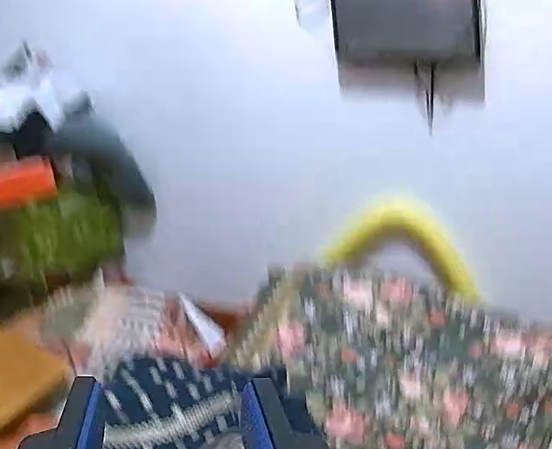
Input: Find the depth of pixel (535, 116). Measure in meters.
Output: That's 1.218 m.
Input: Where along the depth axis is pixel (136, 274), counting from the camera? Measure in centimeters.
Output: Pixel (136, 274) sits about 190.3 cm away.
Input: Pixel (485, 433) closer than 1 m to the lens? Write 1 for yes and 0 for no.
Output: 1
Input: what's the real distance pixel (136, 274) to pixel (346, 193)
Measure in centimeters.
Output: Estimated: 89.9 cm.
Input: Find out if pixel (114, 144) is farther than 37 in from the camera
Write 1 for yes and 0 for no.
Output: 1
